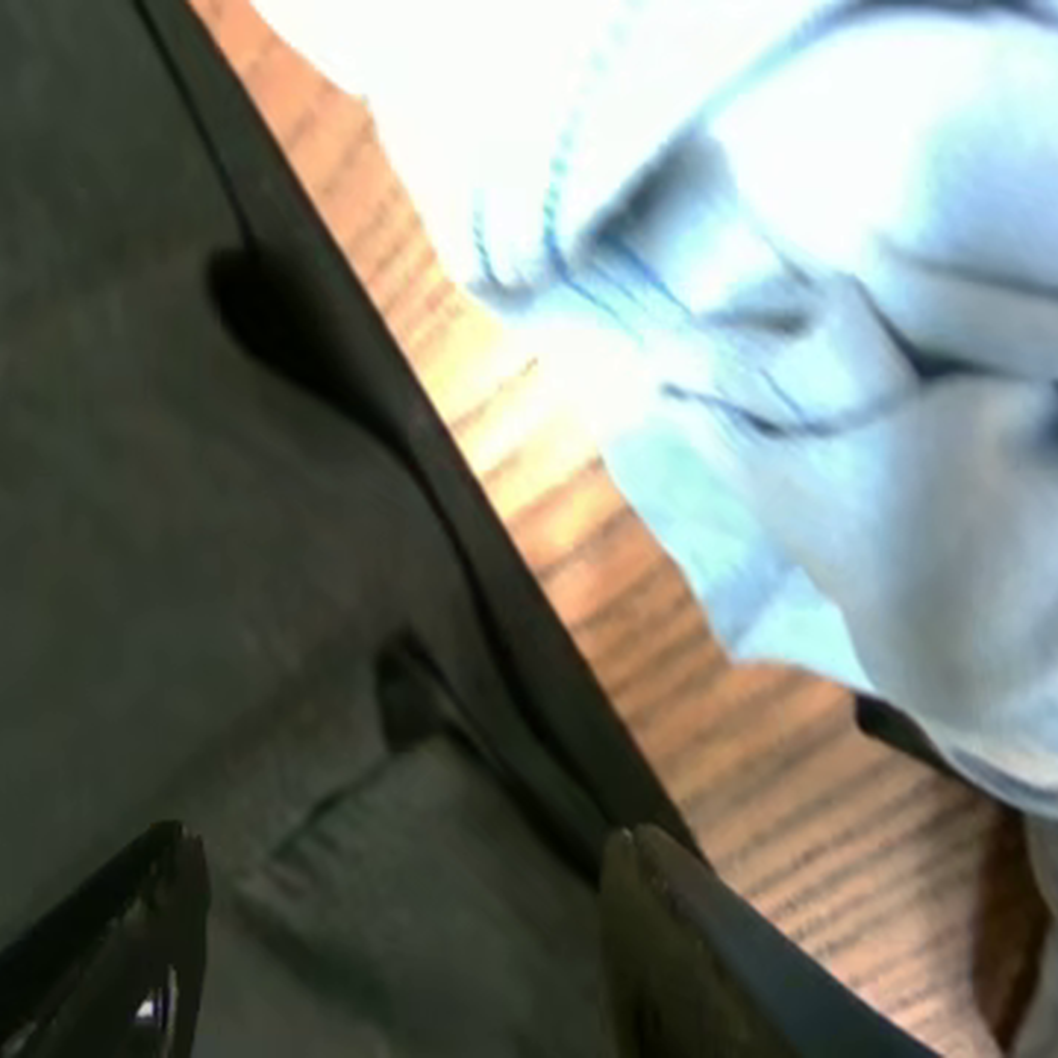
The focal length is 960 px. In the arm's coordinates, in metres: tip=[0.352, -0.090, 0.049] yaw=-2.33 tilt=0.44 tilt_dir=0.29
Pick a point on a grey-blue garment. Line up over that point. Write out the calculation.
Grey-blue garment: pixel (915, 251)
Spot straight below the gripper: (540, 681)
Error right in the image ≈ 0.040 m
Error up in the image ≈ 0.060 m
Image right, in the arm's axes = (cos(yaw), sin(yaw)) = (cos(-2.33), sin(-2.33)) = (-0.688, -0.725)
Image up, in the arm's axes = (-sin(yaw), cos(yaw)) = (0.725, -0.688)
Move = error right × image right + error up × image up = 0.040 × (-0.688, -0.725) + 0.060 × (0.725, -0.688) = (0.016, -0.070) m
New position = tip + move = (0.352, -0.090) + (0.016, -0.070) = (0.368, -0.160) m
Length of the move = √(0.016² + (-0.070)²) = 0.072 m
Lined up already (within 0.02 m)? 0.072 ≥ 0.02, so no
